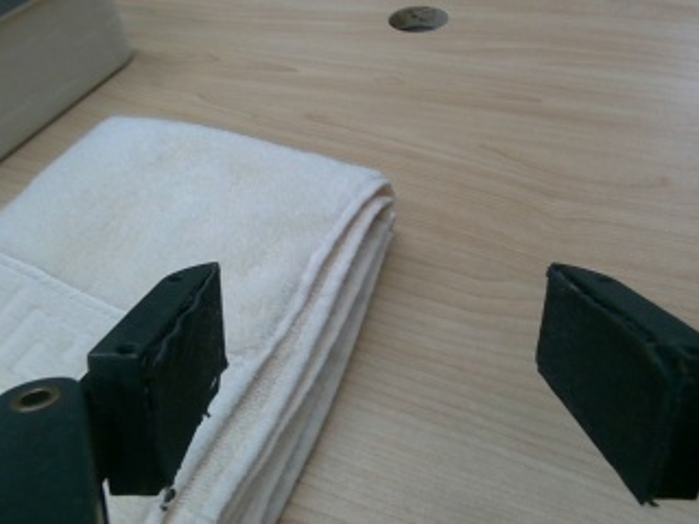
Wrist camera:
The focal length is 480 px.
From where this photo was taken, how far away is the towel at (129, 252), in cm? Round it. 19 cm
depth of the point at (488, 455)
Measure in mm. 167 mm
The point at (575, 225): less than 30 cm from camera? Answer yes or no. yes
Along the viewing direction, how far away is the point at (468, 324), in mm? 203 mm
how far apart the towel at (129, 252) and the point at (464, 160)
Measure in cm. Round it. 18 cm
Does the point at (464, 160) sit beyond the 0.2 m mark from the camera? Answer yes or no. yes
